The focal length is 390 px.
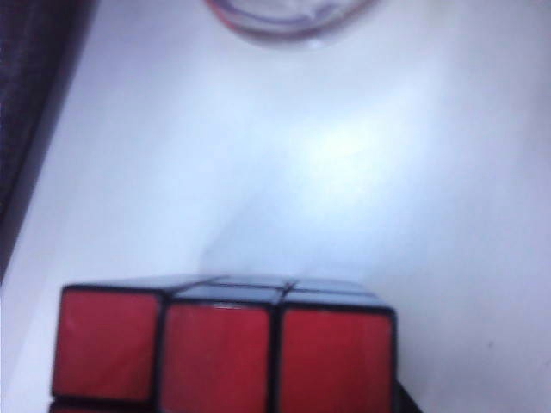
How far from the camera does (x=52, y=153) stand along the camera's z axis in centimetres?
15.2

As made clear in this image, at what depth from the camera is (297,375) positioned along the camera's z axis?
61 mm

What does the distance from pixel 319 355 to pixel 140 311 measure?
0.097 feet

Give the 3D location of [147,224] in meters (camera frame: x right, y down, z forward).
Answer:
(-0.047, 0.007, 0.139)

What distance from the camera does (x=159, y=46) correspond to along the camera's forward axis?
0.147 m

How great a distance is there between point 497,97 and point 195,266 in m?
0.108

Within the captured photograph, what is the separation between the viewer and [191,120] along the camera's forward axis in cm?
14.0

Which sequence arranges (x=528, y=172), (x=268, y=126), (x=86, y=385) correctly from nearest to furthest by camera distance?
(x=86, y=385) < (x=528, y=172) < (x=268, y=126)

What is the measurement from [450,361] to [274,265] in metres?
0.058

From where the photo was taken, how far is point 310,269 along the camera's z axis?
0.123 m

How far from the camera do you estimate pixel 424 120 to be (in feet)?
0.396

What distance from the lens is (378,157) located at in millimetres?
123

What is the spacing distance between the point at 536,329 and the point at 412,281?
0.034 meters

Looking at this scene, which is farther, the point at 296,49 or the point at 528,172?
the point at 296,49

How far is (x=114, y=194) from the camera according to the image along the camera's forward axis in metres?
0.143

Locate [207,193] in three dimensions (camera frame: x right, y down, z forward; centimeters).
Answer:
(-2.5, -0.4, 13.5)

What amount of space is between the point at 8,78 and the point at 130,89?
0.133ft

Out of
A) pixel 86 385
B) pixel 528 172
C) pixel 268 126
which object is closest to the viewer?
pixel 86 385

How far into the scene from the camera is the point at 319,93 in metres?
0.130

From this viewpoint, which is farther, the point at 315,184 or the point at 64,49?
the point at 64,49

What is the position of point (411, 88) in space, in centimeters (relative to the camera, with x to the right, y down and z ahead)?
(4.1, -3.7, 12.3)

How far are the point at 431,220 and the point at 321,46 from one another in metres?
0.067
